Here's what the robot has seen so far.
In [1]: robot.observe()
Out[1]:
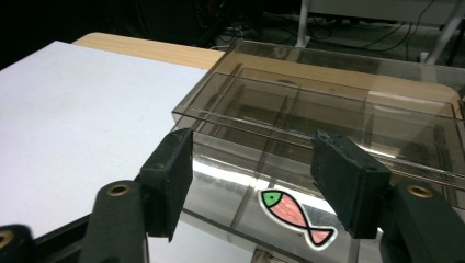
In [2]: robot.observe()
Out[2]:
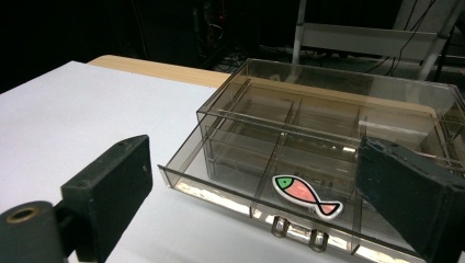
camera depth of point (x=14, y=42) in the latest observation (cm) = 111.2
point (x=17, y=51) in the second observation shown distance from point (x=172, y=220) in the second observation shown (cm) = 137.0
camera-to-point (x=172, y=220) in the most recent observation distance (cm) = 25.6
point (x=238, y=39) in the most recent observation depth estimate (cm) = 189.5
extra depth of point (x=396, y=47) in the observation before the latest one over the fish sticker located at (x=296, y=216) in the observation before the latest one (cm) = 148.7
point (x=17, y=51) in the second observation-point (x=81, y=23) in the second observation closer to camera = point (x=17, y=51) in the second observation
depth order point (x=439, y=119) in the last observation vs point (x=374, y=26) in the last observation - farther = point (x=374, y=26) in the last observation
